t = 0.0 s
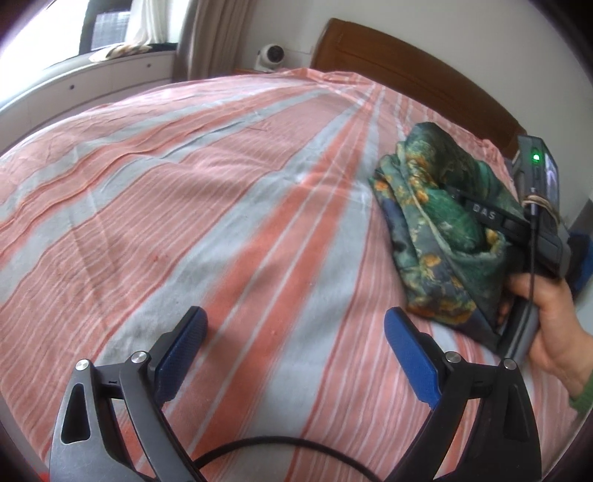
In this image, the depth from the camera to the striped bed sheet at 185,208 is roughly 15.5 cm.
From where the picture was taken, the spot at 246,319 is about 11.9 cm away.
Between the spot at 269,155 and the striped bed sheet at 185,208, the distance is 11.4 cm.
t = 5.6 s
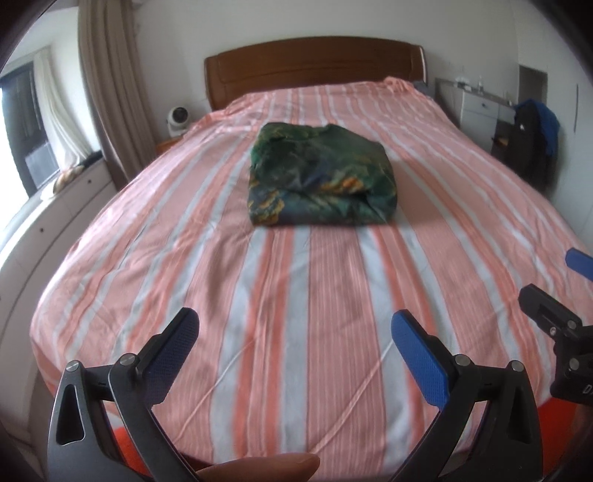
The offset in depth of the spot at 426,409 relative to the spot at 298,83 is -126.2 cm.
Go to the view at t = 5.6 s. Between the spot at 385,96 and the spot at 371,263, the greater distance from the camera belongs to the spot at 385,96.
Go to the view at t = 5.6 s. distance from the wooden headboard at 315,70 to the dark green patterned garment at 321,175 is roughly 155.1 cm
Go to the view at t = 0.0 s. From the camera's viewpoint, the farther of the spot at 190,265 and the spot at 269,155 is the spot at 269,155.
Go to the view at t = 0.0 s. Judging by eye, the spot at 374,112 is 72.7 cm from the camera.
